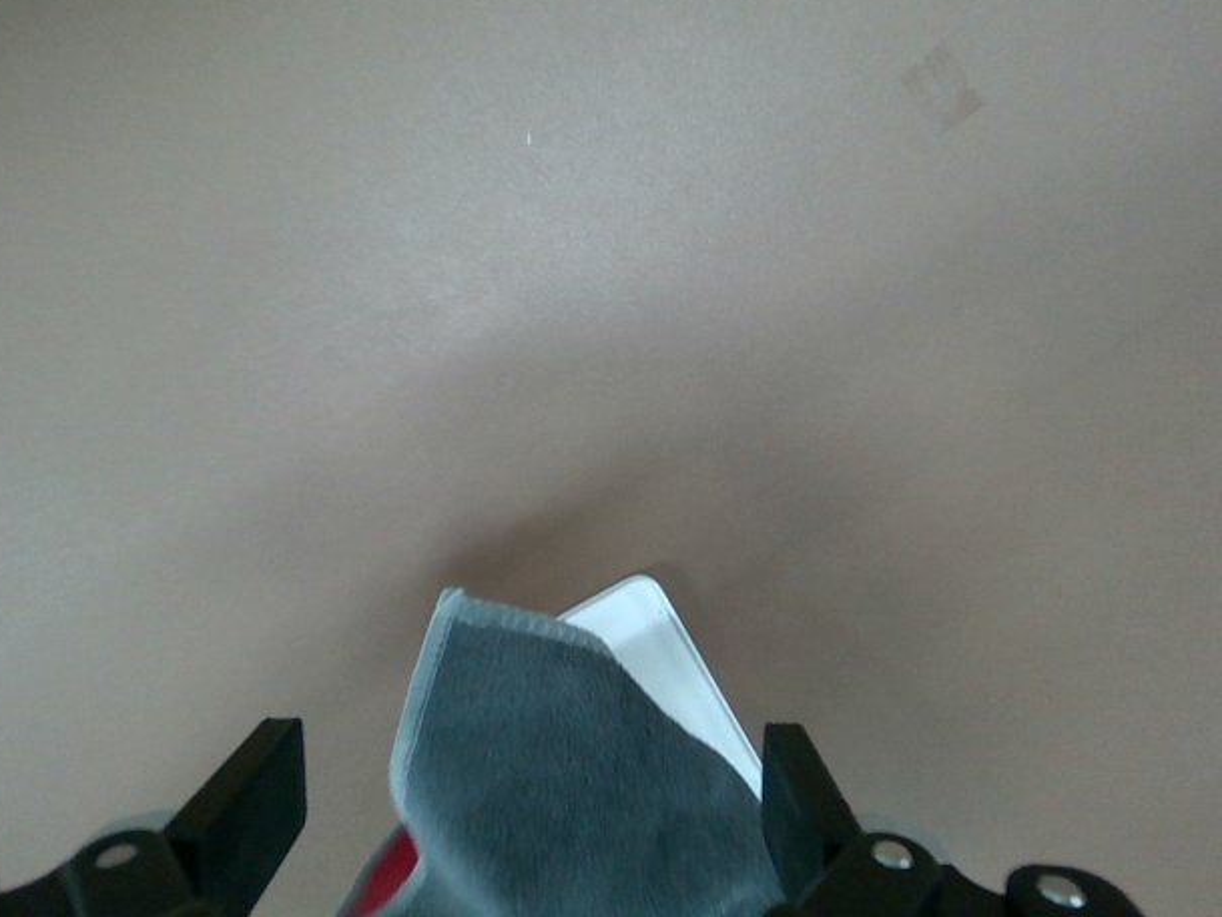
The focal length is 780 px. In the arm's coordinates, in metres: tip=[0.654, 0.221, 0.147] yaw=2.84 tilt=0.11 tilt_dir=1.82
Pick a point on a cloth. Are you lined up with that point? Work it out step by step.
Cloth: pixel (574, 777)
Spot straight below the gripper: (538, 651)
Gap right in the picture ~ 0.009 m
Gap up in the picture ~ -0.031 m
Picture right, in the arm's axes = (cos(yaw), sin(yaw)) = (cos(2.84), sin(2.84)) = (-0.955, 0.297)
Picture up, in the arm's axes = (-sin(yaw), cos(yaw)) = (-0.297, -0.955)
Move = gap right * picture right + gap up * picture up = 0.009 * (-0.955, 0.297) + (-0.031) * (-0.297, -0.955) = (0.001, 0.032) m
Target = tip + move = (0.654, 0.221) + (0.001, 0.032) = (0.655, 0.253) m
Length of the move = sqrt(0.001**2 + 0.032**2) = 0.032 m
Lined up (within 0.02 m)? 0.032 >= 0.02, so no
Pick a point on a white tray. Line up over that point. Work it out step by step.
White tray: pixel (665, 661)
Spot straight below the gripper: (538, 651)
Gap right in the picture ~ 0.051 m
Gap up in the picture ~ -0.056 m
Picture right, in the arm's axes = (cos(yaw), sin(yaw)) = (cos(2.84), sin(2.84)) = (-0.955, 0.297)
Picture up, in the arm's axes = (-sin(yaw), cos(yaw)) = (-0.297, -0.955)
Move = gap right * picture right + gap up * picture up = 0.051 * (-0.955, 0.297) + (-0.056) * (-0.297, -0.955) = (-0.032, 0.069) m
Target = tip + move = (0.654, 0.221) + (-0.032, 0.069) = (0.622, 0.290) m
Length of the move = sqrt((-0.032)**2 + 0.069**2) = 0.076 m
Lined up before moving (within 0.02 m)? 0.076 >= 0.02, so no
